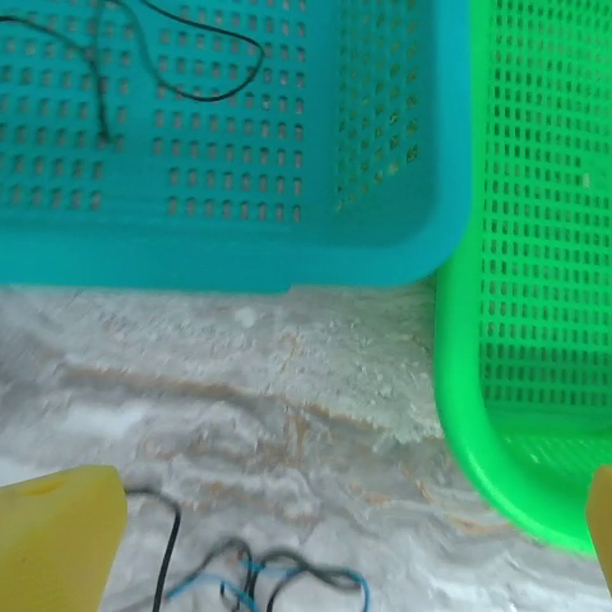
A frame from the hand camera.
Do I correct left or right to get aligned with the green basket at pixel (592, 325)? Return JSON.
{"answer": "right"}
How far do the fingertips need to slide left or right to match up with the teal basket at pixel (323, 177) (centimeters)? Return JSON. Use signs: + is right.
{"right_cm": -1.7}
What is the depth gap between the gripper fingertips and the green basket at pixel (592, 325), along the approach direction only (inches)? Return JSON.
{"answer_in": 7.4}
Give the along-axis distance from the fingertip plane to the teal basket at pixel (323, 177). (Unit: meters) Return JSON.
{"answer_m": 0.201}
